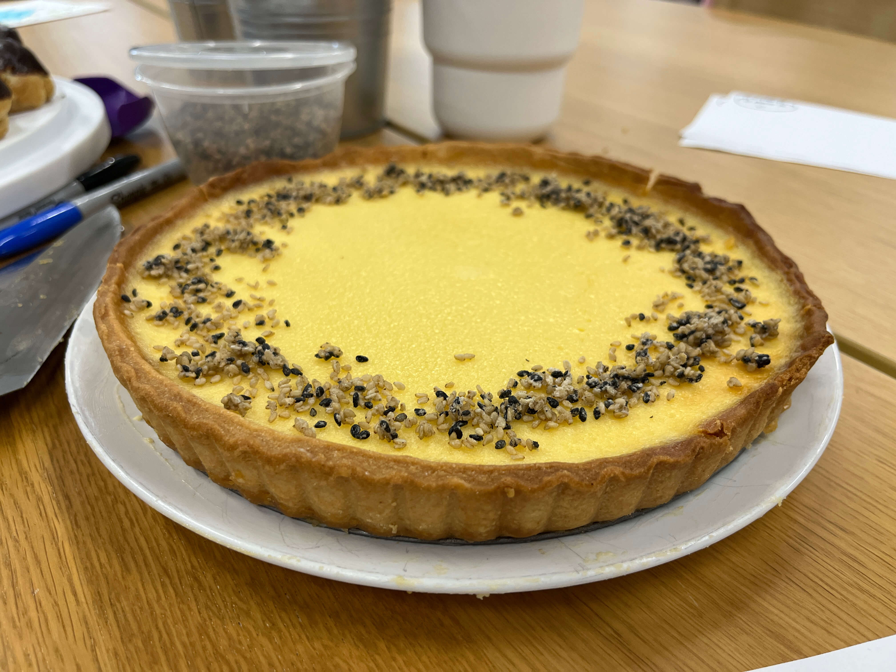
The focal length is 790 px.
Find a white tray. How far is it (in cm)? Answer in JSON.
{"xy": [420, 558], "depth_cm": 21.6}
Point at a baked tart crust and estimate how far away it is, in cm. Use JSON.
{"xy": [427, 481], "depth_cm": 21.6}
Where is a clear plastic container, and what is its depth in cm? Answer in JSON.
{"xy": [246, 99], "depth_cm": 37.7}
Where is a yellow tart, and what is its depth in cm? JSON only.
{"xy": [454, 337], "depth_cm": 27.6}
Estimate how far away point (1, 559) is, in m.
0.231
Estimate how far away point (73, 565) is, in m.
0.229
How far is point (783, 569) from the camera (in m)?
0.233
